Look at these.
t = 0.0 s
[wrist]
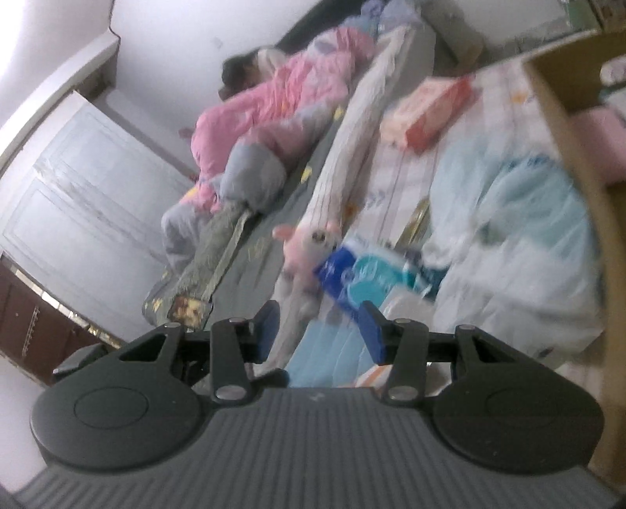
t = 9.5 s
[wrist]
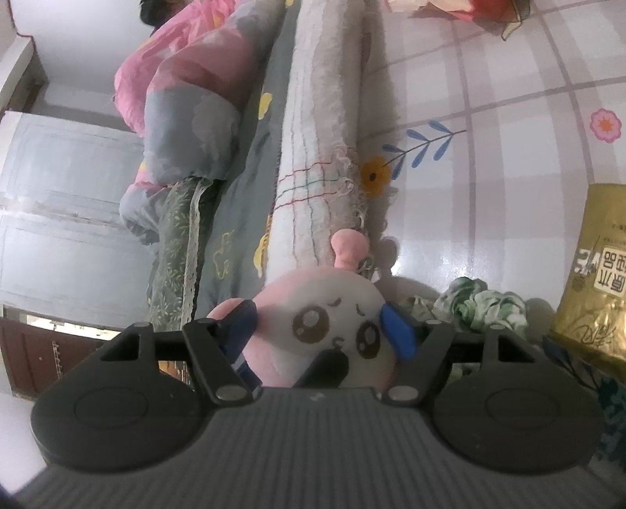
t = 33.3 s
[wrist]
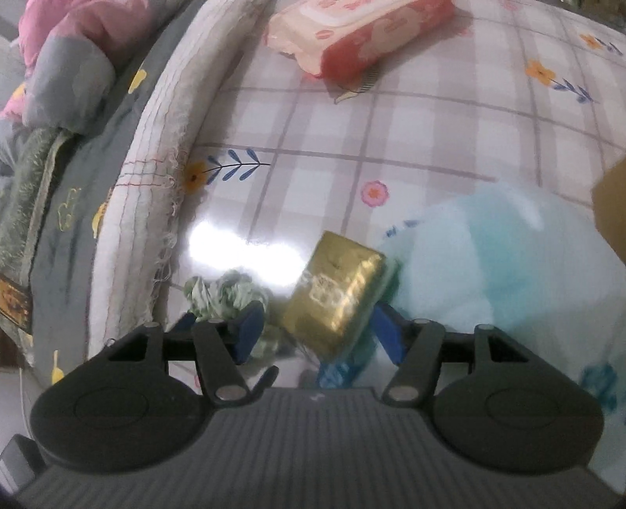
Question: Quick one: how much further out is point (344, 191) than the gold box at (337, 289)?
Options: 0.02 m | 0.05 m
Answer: 0.05 m

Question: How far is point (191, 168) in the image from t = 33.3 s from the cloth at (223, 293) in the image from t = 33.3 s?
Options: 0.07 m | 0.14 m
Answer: 0.14 m

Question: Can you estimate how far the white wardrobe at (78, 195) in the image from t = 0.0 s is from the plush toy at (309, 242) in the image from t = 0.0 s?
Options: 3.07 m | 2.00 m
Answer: 3.07 m

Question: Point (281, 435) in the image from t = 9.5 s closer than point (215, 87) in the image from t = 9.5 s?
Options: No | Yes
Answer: Yes

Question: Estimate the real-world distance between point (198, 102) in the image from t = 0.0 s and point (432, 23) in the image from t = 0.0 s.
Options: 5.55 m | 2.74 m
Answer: 2.74 m

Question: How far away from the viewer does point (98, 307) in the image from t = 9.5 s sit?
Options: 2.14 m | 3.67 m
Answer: 2.14 m

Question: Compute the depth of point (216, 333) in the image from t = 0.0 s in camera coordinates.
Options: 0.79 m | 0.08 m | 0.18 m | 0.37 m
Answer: 0.08 m

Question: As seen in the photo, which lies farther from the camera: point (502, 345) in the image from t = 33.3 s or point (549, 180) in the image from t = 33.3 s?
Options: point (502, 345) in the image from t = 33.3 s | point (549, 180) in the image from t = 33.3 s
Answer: point (549, 180) in the image from t = 33.3 s

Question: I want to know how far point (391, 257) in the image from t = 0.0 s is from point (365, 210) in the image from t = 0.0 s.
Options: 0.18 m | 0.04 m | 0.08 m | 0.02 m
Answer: 0.18 m

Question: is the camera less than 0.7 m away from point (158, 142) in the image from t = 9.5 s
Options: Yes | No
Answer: Yes

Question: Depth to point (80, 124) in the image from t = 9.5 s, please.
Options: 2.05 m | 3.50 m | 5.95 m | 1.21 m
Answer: 2.05 m

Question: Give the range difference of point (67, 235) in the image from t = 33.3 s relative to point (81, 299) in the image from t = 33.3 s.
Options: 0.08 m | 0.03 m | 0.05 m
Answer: 0.08 m

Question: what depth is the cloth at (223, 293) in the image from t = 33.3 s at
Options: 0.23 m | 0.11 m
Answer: 0.23 m

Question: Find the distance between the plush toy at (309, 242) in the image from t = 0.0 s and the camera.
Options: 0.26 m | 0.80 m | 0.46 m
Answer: 0.46 m

